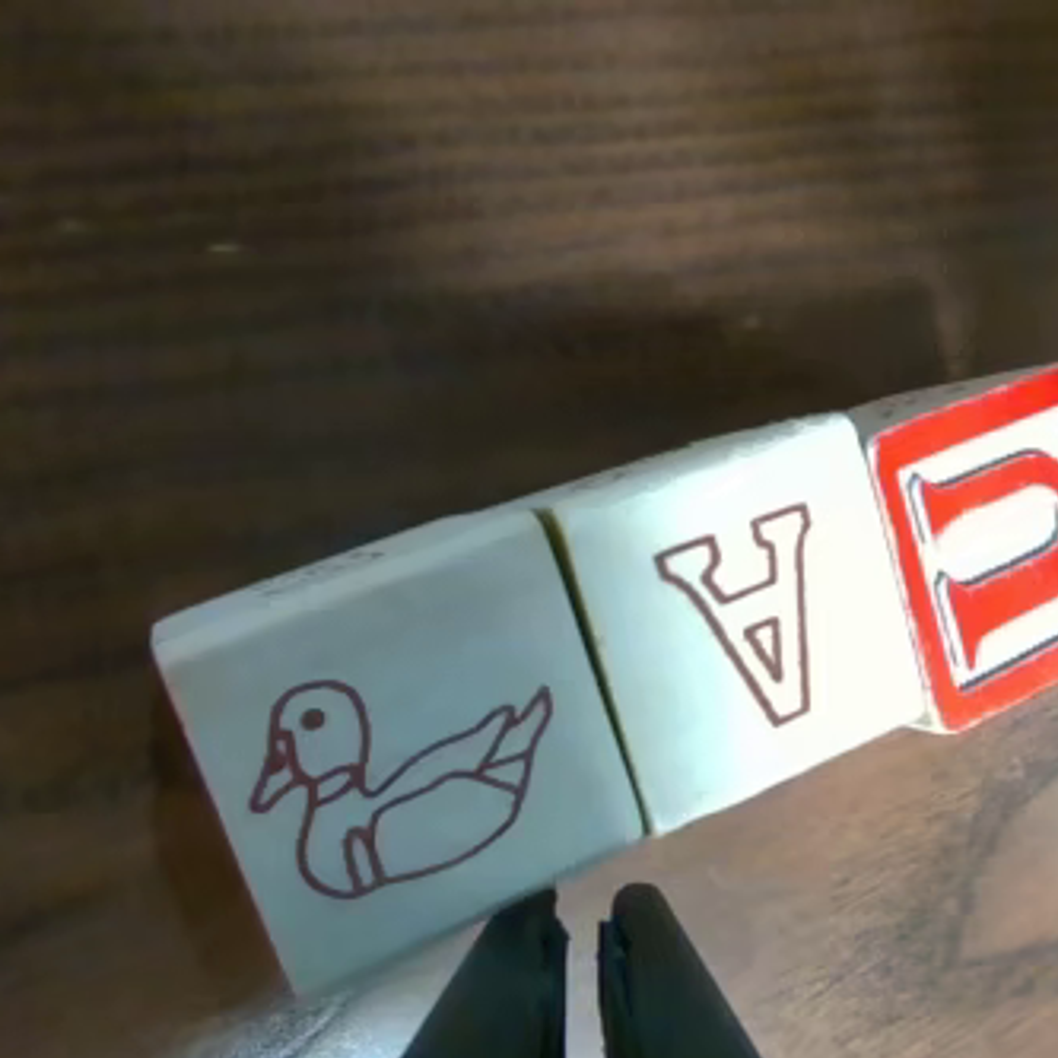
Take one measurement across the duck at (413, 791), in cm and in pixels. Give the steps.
Actual size ≈ 2.0 cm
Opposite edges: (256, 787), (526, 795)
Apparent size = sqrt((526 - 256)^2 + (795 - 787)^2) = 270 px
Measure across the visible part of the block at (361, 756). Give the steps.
Actual size ≈ 3.0 cm
Opposite edges: (221, 813), (589, 665)
Apparent size = sqrt((589 - 221)^2 + (813 - 665)^2) = 397 px
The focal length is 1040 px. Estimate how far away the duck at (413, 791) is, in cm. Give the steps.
Depth = focal length * actual size / apparent size = 1040 * 2.0 / 270 = 7.7 cm
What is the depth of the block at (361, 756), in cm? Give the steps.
Depth = focal length * actual size / apparent size = 1040 * 3.0 / 397 = 7.9 cm
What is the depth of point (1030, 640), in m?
0.101
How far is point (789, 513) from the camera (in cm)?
8.9
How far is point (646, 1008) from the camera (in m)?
0.069
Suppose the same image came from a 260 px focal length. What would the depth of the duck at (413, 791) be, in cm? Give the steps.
Depth = focal length * actual size / apparent size = 260 * 2.0 / 270 = 1.9 cm
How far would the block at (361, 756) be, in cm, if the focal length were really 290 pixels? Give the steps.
Depth = focal length * actual size / apparent size = 290 * 3.0 / 397 = 2.2 cm
